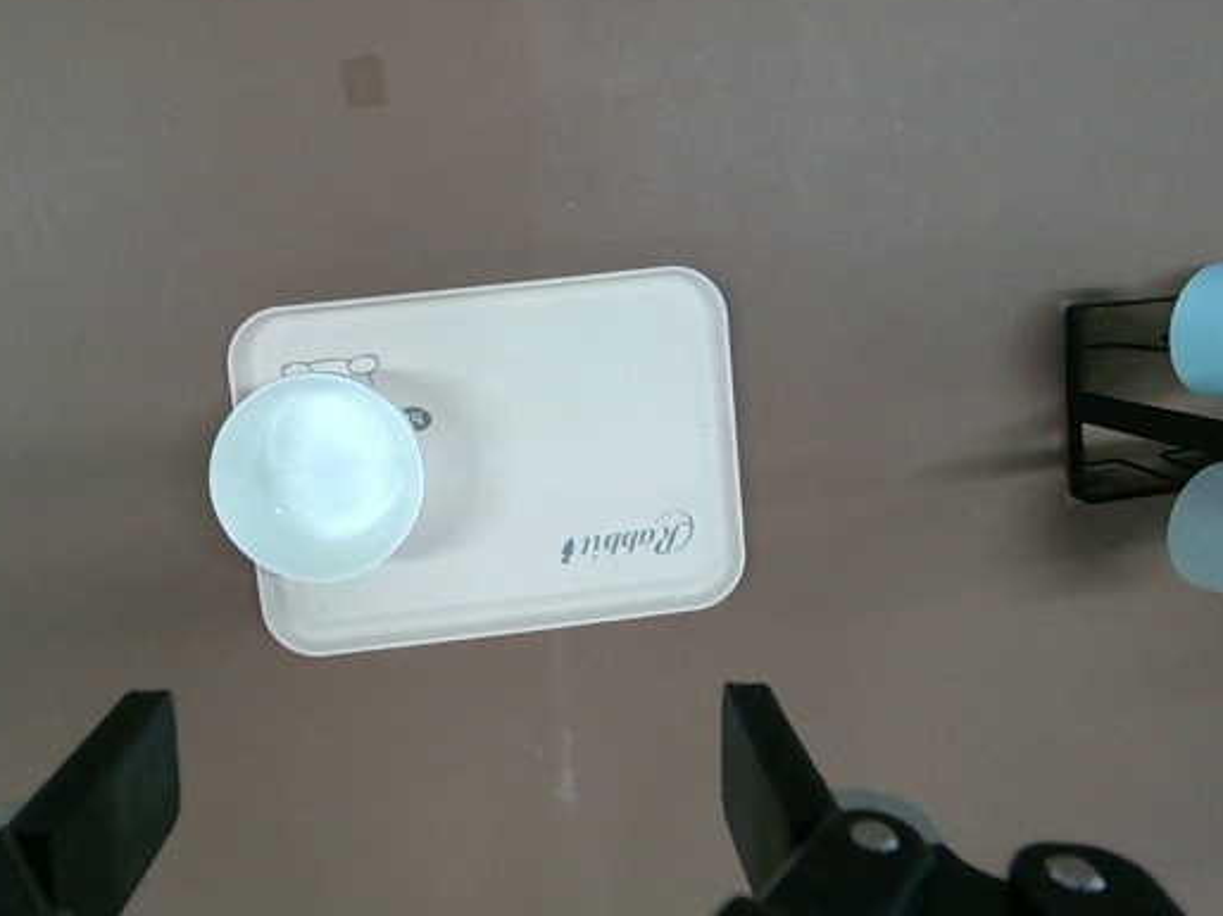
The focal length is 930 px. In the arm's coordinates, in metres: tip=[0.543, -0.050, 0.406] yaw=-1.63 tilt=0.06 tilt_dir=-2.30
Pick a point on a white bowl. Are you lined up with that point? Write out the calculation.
White bowl: pixel (317, 474)
Going straight down, the gripper lands at: (465, 374)
Offset right in the picture ~ -0.091 m
Offset up in the picture ~ -0.056 m
Picture right, in the arm's axes = (cos(yaw), sin(yaw)) = (cos(-1.63), sin(-1.63)) = (-0.059, -0.998)
Picture up, in the arm's axes = (-sin(yaw), cos(yaw)) = (0.998, -0.059)
Move = offset right * picture right + offset up * picture up = -0.091 * (-0.059, -0.998) + (-0.056) * (0.998, -0.059) = (-0.051, 0.094) m
Target = tip + move = (0.543, -0.050) + (-0.051, 0.094) = (0.492, 0.044) m
Length of the move = sqrt((-0.051)**2 + 0.094**2) = 0.107 m
Lined up (within 0.02 m)? 0.107 >= 0.02, so no
